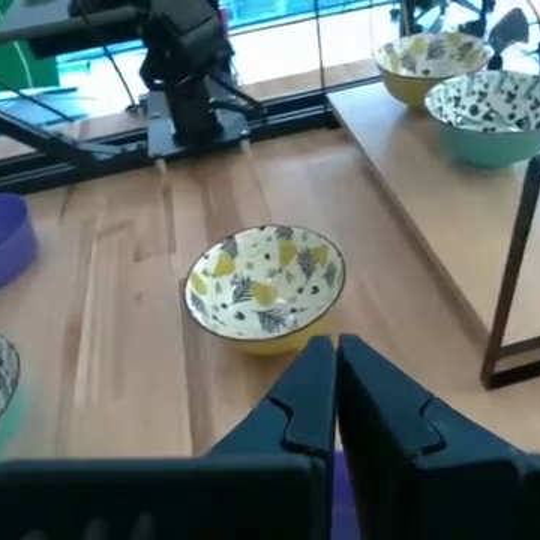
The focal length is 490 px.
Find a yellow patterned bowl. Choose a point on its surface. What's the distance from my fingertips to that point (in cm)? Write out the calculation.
Where the fingertips would meet: pixel (342, 356), depth ≈ 10.9 cm
Yellow patterned bowl: pixel (264, 279), depth ≈ 41.1 cm
Forward = object depth - fingertip depth = 41.1 - 10.9 = 30.2 cm
Right of the fingertips ≈ -3.5 cm
Down from the fingertips ≈ -1.3 cm
Distance = √(forward² + right² + down²) = √(30.2² + (-3.5)² + (-1.3)²) = 30.4 cm
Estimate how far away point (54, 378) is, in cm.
38.8
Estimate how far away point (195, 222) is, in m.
0.510
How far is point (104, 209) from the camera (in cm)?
54.9
